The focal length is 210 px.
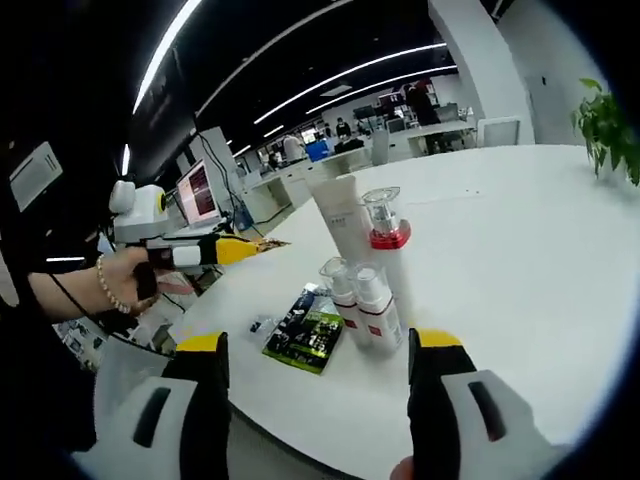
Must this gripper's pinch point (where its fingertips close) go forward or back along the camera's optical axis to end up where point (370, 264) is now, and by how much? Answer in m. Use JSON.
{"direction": "forward", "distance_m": 0.056}

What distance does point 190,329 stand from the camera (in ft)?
1.386

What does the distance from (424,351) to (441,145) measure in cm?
379.3

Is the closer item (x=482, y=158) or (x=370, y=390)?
(x=370, y=390)

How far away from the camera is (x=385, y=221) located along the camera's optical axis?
191mm

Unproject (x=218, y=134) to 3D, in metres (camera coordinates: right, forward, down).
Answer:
(-2.352, 4.179, -2.519)

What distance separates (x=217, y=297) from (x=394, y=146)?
2.237 meters

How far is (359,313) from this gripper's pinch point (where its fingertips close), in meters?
0.080

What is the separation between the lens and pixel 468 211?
1.252ft

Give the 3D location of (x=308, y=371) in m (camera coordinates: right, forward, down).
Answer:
(-0.012, 0.235, 0.169)

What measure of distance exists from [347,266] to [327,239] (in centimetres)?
35.5

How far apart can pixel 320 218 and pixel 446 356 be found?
666 mm

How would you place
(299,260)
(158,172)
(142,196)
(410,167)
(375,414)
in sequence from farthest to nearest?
(410,167) → (158,172) → (299,260) → (142,196) → (375,414)

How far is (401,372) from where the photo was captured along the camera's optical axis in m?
0.185

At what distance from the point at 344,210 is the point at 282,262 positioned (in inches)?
14.05

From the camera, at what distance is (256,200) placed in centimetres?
371.8

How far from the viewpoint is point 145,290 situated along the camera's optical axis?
0.670ft

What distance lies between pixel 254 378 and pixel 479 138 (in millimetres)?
1307

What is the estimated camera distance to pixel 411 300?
0.215 meters

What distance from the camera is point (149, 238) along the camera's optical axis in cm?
18.9

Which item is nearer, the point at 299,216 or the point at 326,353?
the point at 326,353

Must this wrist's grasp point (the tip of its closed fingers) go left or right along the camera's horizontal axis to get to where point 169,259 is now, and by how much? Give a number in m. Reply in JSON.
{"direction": "left", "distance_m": 0.177}

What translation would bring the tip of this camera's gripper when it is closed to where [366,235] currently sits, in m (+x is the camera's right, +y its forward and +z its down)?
(0.042, 0.097, -0.061)

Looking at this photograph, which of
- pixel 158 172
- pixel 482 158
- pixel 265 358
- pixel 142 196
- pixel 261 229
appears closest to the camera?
pixel 142 196

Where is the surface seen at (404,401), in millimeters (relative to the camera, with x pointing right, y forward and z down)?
(88, 153, 162)

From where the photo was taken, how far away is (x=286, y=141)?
4523mm

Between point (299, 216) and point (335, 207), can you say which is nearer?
point (335, 207)
